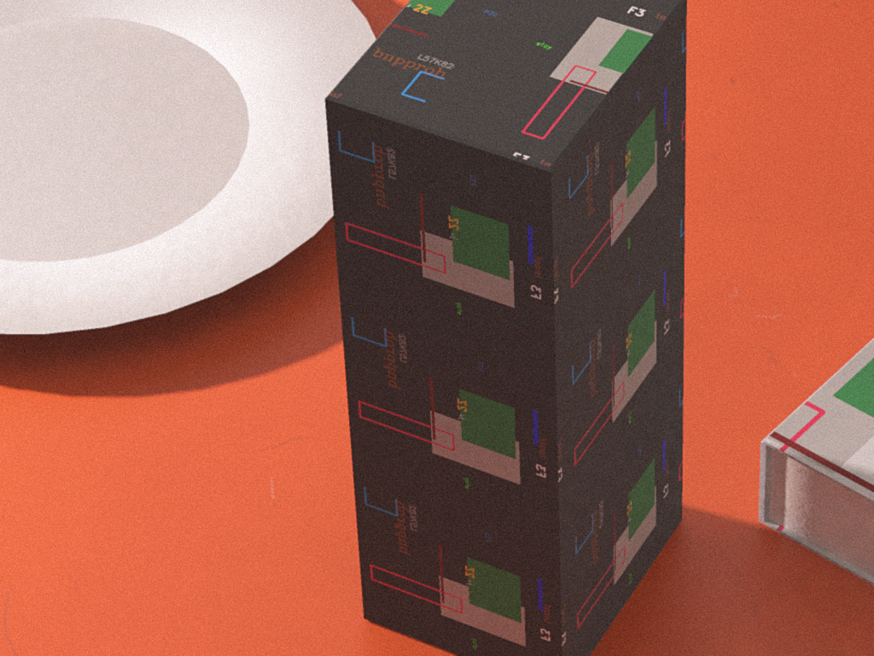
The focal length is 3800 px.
Prompt: How far is the spot at (359, 54) from where the picture was taken? Round it.
Response: 1.3 metres

Prompt: How far is the spot at (499, 3) from where the picture was taken? Round it.
Response: 1.0 metres

Prompt: How far is the spot at (571, 641) from where the picture was taken? Round it.
Response: 1.1 metres

Prompt: How far is the spot at (393, 10) from where the picture was taken? Round it.
Response: 1.3 metres

Prompt: How far is the spot at (105, 207) from where the picture was taken? Round it.
Response: 1.3 metres

